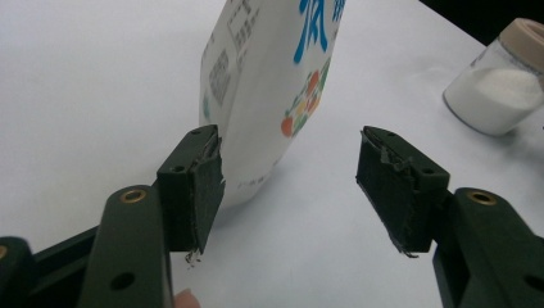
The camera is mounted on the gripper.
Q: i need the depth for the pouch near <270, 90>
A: Approx. 0.100 m
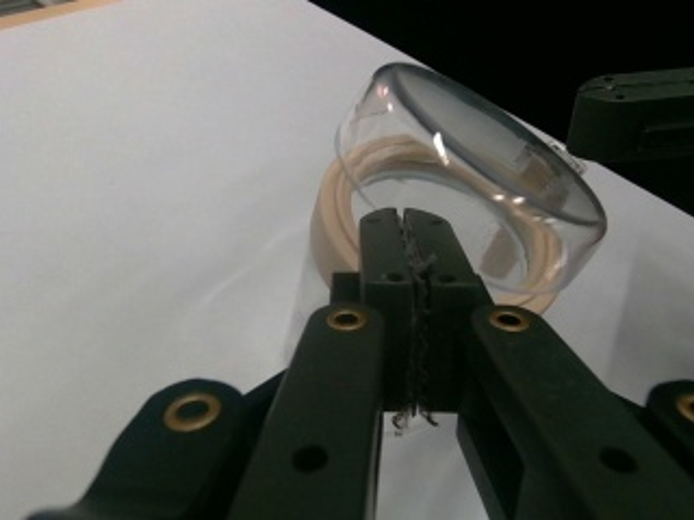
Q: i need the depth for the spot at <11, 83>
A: Approx. 0.285 m
